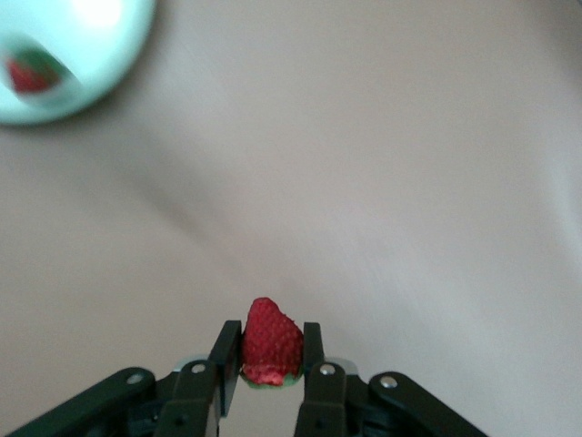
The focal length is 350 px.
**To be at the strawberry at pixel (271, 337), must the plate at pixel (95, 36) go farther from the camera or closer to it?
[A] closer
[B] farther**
[A]

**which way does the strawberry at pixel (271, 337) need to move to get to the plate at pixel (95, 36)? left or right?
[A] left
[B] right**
[A]

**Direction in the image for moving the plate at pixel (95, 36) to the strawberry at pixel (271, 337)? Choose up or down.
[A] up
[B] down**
[B]

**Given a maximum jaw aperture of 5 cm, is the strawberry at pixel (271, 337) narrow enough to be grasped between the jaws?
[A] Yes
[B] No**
[A]

